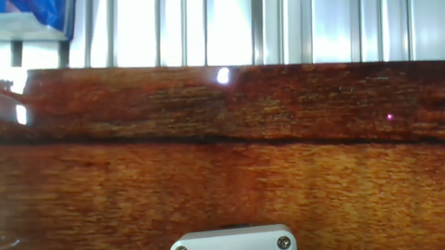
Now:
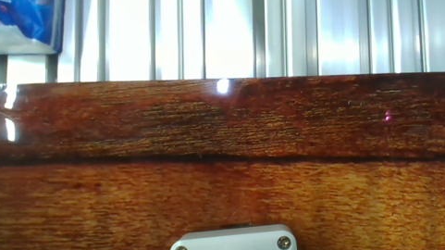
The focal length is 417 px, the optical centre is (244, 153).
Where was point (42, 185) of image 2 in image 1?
[54, 163]
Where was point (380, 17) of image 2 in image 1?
[370, 9]
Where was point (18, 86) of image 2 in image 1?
[32, 71]
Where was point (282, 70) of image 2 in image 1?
[279, 60]
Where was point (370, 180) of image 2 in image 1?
[359, 160]
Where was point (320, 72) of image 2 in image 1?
[314, 61]
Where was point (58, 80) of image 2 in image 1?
[70, 65]
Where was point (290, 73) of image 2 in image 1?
[285, 62]
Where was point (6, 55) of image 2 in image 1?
[21, 41]
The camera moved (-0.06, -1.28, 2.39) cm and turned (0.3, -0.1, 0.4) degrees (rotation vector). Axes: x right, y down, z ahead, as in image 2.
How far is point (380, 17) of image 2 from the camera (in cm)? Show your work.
Same point in image 1: (370, 9)
Lens distortion: small
With the camera's turn undone = (370, 9) rotated by (-0.3, 0.1, -0.4) degrees = (370, 10)
Parallax in x = 370 - 380 = -10 px
Pixels from centre = 370 - 244 = 126 px
Depth = (focal length * move right - pixels from centre * move ahead) / parallax = (417 * (-0.06) - 126 * 2.39) / (-10) = (-25.02 - 301.14) / (-10) = -326.16 / (-10) = 32.6 cm
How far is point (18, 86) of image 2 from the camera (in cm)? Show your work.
Same point in image 1: (32, 71)
Lens distortion: small
With the camera's turn undone = (32, 71) rotated by (-0.3, 0.1, -0.4) degrees = (33, 75)
Parallax in x = 33 - 18 = 15 px
Pixels from centre = 33 - 244 = -211 px
Depth = (focal length * move right - pixels from centre * move ahead) / parallax = (417 * (-0.06) - (-211) * 2.39) / 15 = (-25.02 - (-504.29)) / 15 = 479.27 / 15 = 32.0 cm
